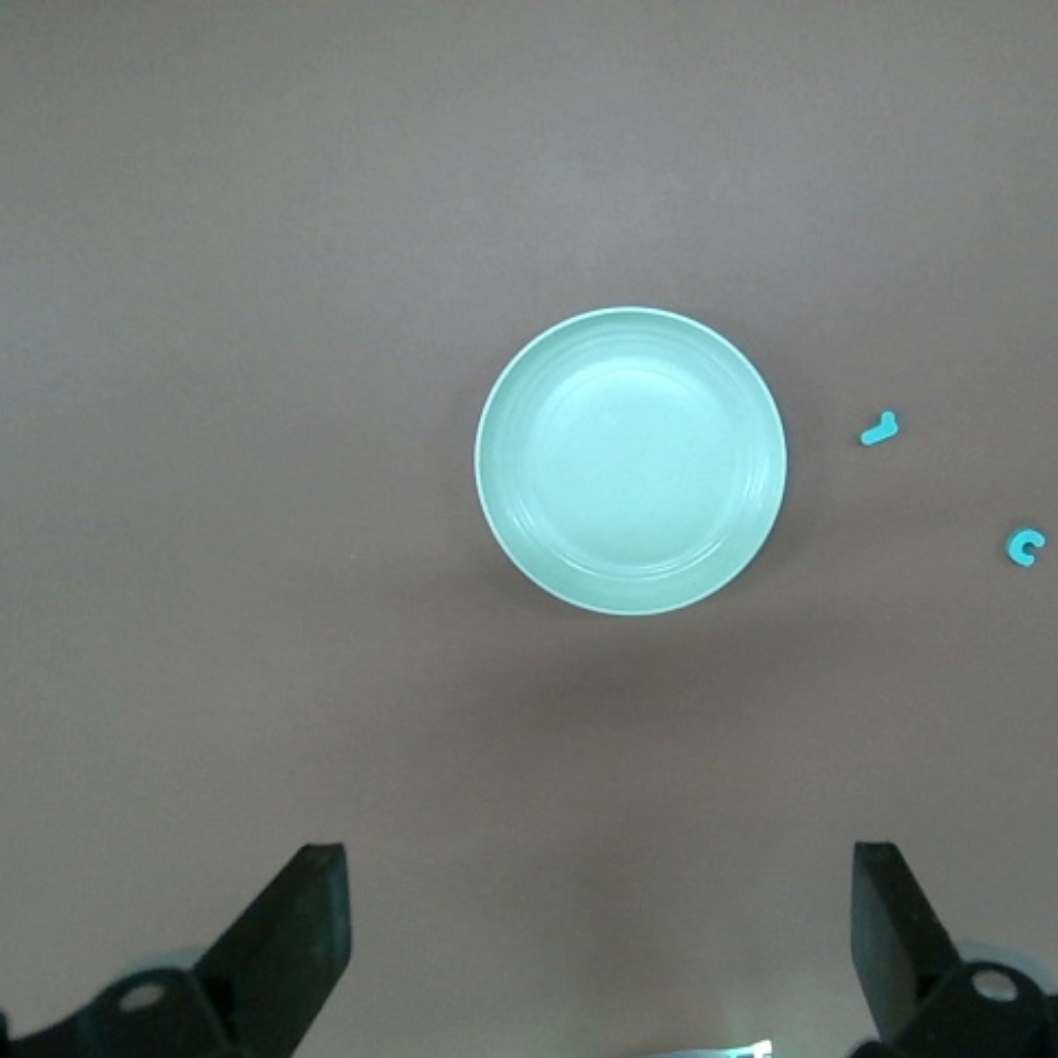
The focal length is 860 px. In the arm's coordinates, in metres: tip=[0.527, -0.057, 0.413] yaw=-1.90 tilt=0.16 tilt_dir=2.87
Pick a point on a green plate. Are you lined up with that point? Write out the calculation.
Green plate: pixel (629, 450)
Where the gripper would land: (635, 482)
Error right in the image ~ -0.004 m
Error up in the image ~ 0.021 m
Image right, in the arm's axes = (cos(yaw), sin(yaw)) = (cos(-1.90), sin(-1.90)) = (-0.323, -0.946)
Image up, in the arm's axes = (-sin(yaw), cos(yaw)) = (0.946, -0.323)
Move = error right * image right + error up * image up = -0.004 * (-0.323, -0.946) + 0.021 * (0.946, -0.323) = (0.021, -0.003) m
Goal = tip + move = (0.527, -0.057) + (0.021, -0.003) = (0.548, -0.060) m
Distance to move = sqrt(0.021**2 + (-0.003)**2) = 0.021 m
Lined up (within 0.02 m)? 0.021 >= 0.02, so no
